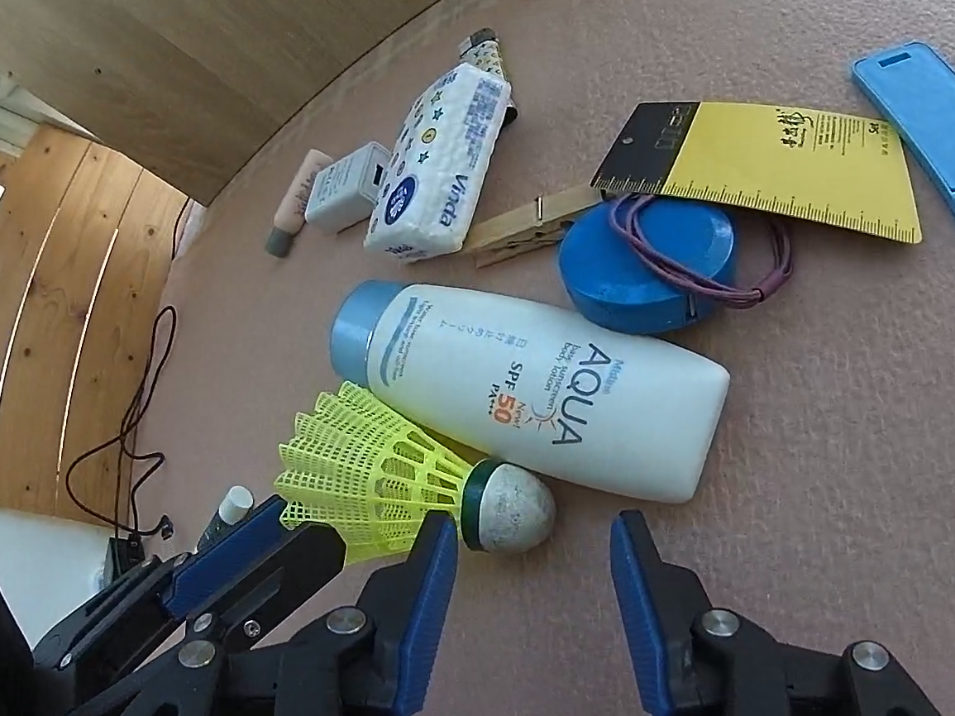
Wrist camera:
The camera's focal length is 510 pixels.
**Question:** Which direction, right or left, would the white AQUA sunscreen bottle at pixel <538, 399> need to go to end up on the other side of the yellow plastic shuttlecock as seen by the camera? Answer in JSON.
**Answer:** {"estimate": "left"}

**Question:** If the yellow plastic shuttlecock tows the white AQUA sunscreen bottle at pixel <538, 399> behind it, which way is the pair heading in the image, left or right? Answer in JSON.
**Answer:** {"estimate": "left"}

